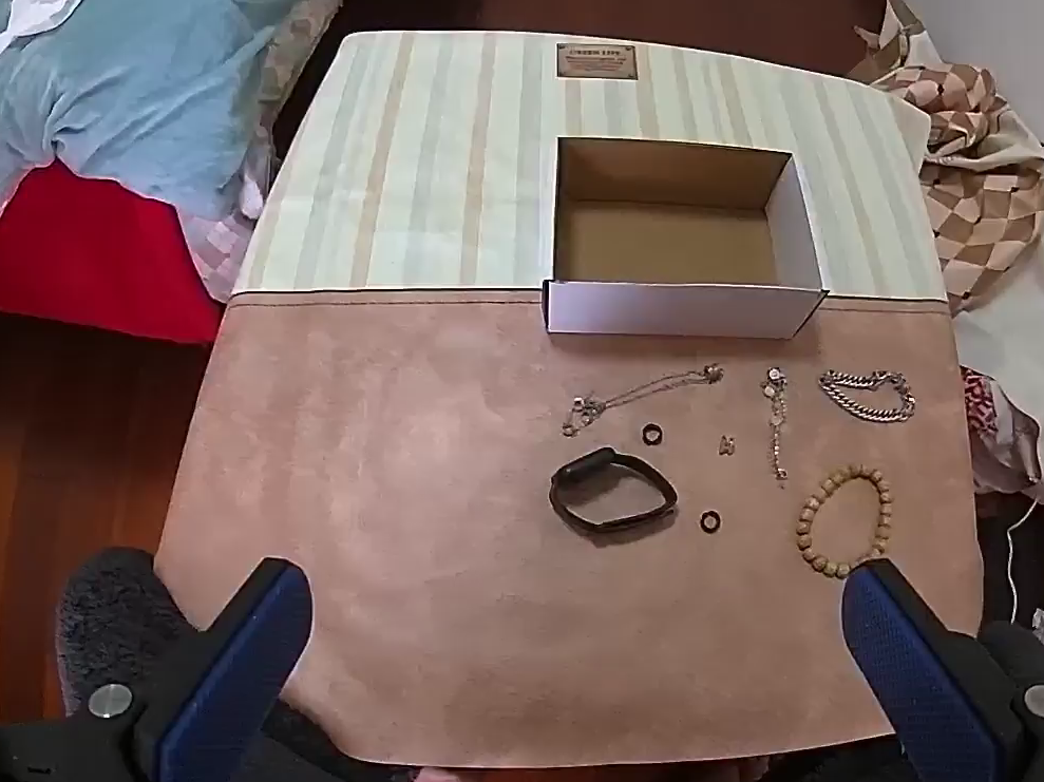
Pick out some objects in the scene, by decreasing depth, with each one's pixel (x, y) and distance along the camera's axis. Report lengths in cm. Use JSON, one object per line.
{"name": "white cardboard box", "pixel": [652, 237], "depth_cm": 47.9}
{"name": "silver necklace", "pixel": [836, 384], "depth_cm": 44.1}
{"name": "silver necklace", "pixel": [583, 412], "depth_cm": 42.5}
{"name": "black ring", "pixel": [575, 472], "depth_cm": 38.5}

